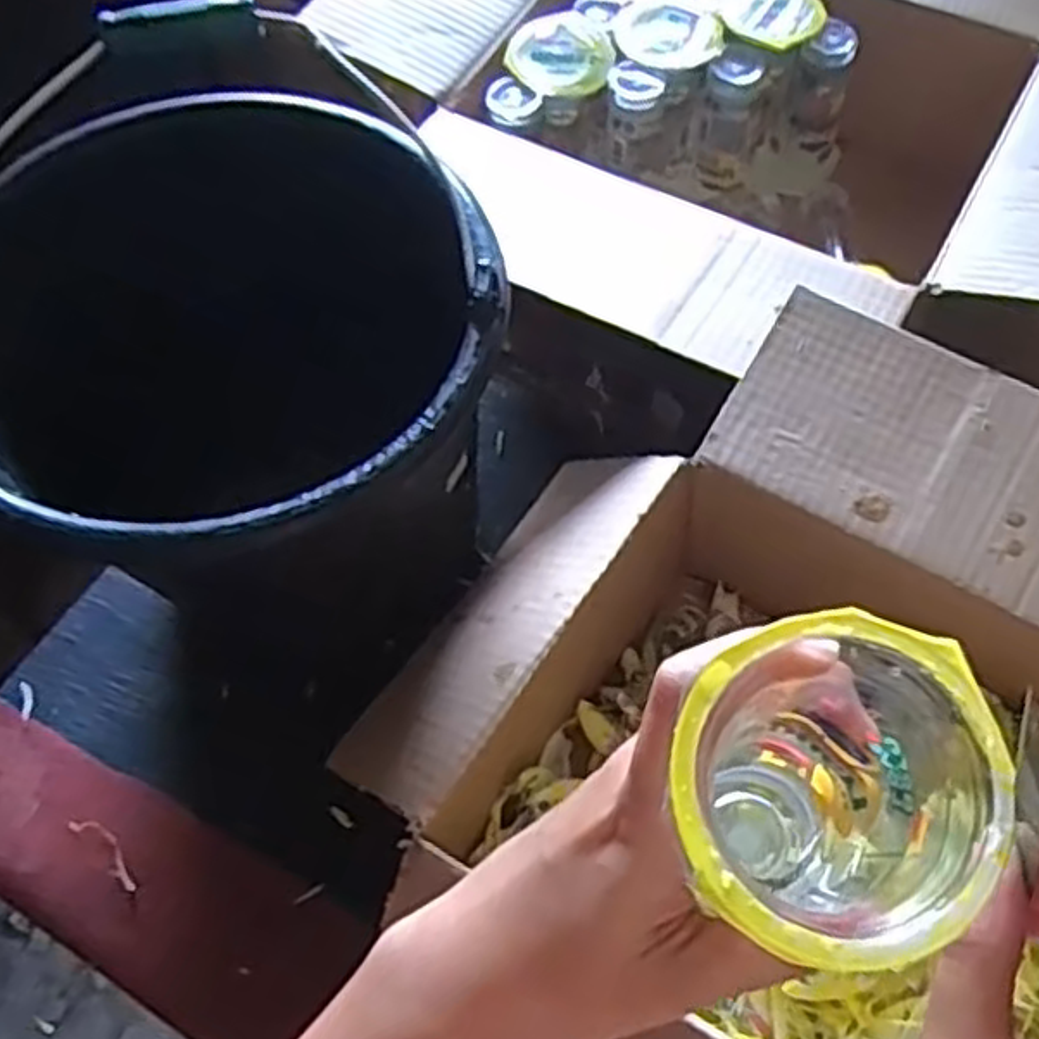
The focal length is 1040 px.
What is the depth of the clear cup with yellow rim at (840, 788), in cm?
27.3
